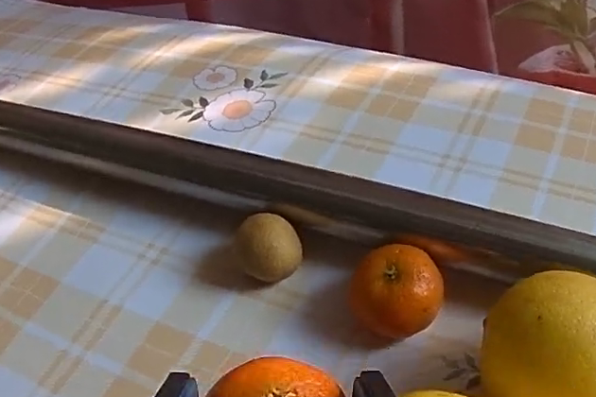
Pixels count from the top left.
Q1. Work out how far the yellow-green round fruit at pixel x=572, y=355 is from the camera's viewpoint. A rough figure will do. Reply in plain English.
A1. From the viewpoint of this photo, the yellow-green round fruit at pixel x=572, y=355 is 0.20 m away.

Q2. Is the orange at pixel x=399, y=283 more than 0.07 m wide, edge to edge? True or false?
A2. False.

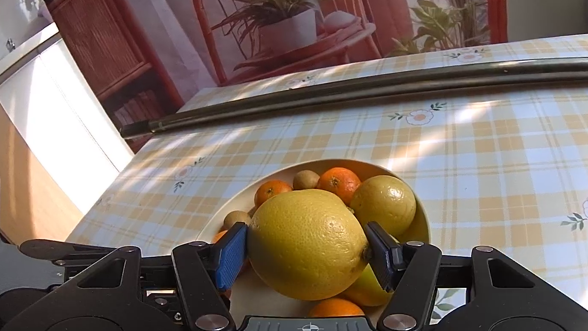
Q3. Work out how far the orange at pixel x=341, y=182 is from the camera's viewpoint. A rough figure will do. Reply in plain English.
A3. From the viewpoint of this photo, the orange at pixel x=341, y=182 is 0.25 m away.

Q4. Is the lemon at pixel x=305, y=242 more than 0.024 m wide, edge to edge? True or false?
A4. True.

